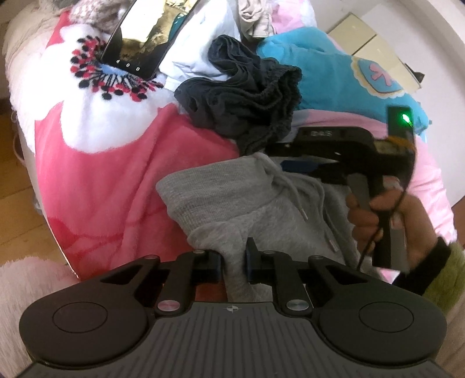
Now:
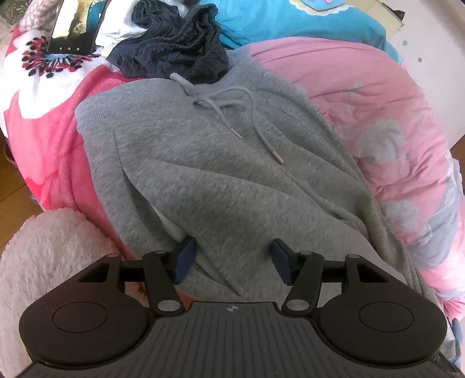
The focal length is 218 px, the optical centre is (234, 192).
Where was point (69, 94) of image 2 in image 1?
[135, 134]
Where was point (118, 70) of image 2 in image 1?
[185, 113]
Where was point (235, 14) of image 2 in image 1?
hidden
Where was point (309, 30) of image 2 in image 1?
[367, 110]
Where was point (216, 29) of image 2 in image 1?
[296, 97]
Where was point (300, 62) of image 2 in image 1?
hidden
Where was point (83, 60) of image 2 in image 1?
[147, 88]
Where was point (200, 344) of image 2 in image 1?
on the gripper
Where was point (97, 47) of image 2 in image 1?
[159, 74]
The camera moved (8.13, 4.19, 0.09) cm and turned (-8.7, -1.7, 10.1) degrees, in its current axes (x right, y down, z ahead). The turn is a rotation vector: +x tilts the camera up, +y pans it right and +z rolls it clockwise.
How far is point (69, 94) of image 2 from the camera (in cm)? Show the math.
In image 1: (135, 134)
Lens distortion: too large to triangulate
Depth: about 15.5 cm
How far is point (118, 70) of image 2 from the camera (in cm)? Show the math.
In image 1: (185, 113)
Lens distortion: too large to triangulate
Depth: about 21.3 cm
